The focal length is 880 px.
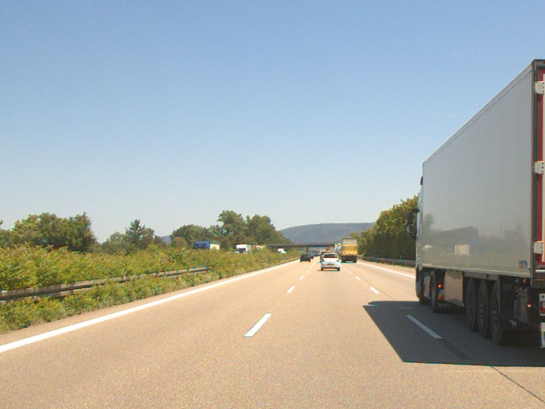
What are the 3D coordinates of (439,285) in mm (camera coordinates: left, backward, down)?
(-4255, -21993, 1961)

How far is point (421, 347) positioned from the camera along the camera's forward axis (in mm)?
14064

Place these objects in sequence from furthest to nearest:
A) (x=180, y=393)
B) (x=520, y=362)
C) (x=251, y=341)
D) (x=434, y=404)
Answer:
(x=251, y=341), (x=520, y=362), (x=180, y=393), (x=434, y=404)

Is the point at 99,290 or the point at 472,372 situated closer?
the point at 472,372

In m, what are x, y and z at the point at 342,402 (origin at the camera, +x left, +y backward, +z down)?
(-0.73, -9.11, 1.98)

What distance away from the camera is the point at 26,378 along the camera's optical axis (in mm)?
10867

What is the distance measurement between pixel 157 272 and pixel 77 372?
2300cm

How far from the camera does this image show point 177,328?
17.6 metres

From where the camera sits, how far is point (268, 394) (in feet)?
31.2

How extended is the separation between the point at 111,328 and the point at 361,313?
23.4 feet

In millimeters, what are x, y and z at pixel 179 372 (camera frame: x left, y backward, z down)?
(1166, -11182, 2038)

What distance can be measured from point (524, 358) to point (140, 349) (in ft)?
19.5

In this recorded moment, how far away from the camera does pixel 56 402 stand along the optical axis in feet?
29.7

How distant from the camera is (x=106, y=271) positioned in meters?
26.4

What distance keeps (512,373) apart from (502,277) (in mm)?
3191

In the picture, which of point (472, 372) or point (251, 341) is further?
point (251, 341)

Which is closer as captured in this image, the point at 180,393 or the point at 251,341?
the point at 180,393

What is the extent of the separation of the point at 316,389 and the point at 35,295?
11.9 m

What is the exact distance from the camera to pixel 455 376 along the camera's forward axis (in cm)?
1071

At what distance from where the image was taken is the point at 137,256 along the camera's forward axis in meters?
32.6

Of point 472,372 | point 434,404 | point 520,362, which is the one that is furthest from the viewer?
point 520,362

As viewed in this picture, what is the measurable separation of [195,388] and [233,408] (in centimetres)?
144

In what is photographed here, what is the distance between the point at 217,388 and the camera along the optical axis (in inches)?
389
